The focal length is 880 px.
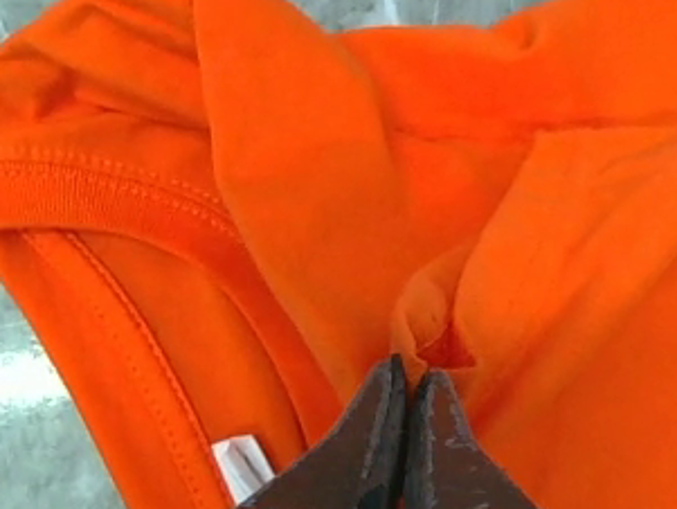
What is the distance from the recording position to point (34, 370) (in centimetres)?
26.6

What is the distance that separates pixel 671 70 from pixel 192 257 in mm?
176

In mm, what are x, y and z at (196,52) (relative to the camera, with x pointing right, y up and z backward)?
(-40, 58, -264)

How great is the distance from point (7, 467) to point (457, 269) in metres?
0.139

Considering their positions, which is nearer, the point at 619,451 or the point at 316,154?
the point at 316,154

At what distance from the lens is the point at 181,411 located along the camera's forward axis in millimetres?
265

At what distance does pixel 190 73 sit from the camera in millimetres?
267

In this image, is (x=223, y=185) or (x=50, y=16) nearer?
(x=223, y=185)

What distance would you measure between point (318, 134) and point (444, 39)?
63 millimetres

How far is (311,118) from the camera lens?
0.251 meters

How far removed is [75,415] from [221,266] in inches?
2.36

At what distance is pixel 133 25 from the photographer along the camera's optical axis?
0.863ft

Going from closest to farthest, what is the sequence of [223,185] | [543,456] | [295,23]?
[223,185] → [295,23] → [543,456]

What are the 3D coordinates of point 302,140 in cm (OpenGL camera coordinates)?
(-0.9, 3.1, -24.9)

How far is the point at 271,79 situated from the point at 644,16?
0.143 metres

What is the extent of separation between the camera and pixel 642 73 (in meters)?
0.299

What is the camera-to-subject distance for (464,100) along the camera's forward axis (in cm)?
28.7

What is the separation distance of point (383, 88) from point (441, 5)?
49mm

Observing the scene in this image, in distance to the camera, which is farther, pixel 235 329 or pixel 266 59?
pixel 235 329

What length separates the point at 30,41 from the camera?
261mm

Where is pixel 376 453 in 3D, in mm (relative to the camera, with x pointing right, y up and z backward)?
(5, -23, -103)

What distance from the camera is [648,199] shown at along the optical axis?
0.853 feet

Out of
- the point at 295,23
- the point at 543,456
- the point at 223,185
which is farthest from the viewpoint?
the point at 543,456
